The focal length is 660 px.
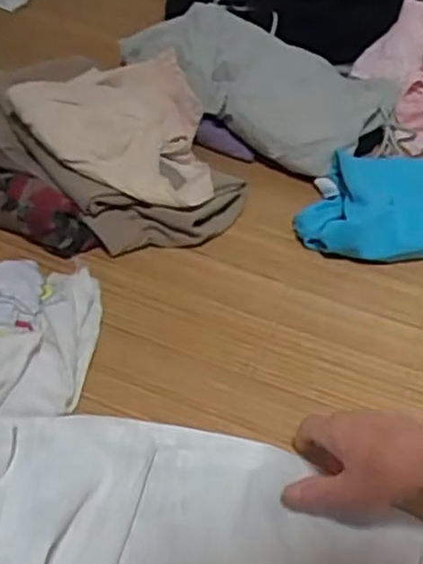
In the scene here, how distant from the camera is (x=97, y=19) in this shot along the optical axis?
1.107m

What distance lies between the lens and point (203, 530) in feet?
1.661

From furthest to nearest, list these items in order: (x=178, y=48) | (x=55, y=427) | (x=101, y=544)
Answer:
(x=178, y=48) → (x=55, y=427) → (x=101, y=544)

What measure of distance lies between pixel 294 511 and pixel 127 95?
0.545 metres

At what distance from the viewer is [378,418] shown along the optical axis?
493mm

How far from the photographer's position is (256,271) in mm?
731

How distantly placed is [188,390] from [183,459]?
7.4cm

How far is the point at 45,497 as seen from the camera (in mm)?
496

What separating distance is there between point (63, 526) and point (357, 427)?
235mm

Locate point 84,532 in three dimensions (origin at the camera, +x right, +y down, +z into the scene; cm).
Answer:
(-9.6, 18.8, 48.1)

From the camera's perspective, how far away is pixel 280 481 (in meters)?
0.531

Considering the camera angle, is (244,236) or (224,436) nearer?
(224,436)

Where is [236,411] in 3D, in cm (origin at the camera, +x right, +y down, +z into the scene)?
(2.2, 11.8, 59.4)

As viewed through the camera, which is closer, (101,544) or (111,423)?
(101,544)

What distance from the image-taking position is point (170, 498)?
527 mm

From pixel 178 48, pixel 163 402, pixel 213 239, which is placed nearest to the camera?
pixel 163 402

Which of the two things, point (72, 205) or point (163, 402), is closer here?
point (163, 402)

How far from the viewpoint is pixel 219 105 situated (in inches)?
34.49

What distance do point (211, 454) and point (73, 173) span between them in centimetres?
35.5

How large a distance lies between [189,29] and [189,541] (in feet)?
2.197

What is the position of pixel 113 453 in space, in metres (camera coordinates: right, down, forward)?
(-0.079, 0.139, 0.524)

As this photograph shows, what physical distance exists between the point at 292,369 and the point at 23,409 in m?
0.255

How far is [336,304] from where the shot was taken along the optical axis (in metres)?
0.707
